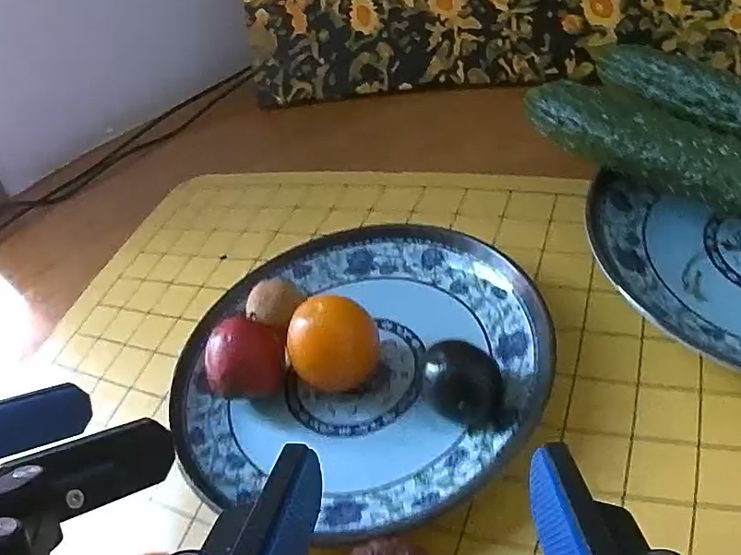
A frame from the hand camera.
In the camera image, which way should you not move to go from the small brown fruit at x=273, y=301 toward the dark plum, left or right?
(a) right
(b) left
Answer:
b
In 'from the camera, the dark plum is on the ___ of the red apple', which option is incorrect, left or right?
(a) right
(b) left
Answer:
b
